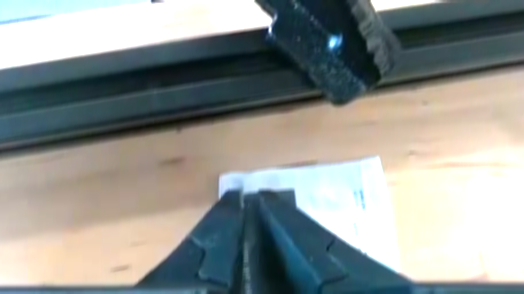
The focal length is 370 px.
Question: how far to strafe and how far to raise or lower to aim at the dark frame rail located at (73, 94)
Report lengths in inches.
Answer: Left 1.9 inches / up 1.3 inches.

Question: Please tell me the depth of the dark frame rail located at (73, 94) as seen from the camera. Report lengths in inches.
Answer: 3.9 inches.

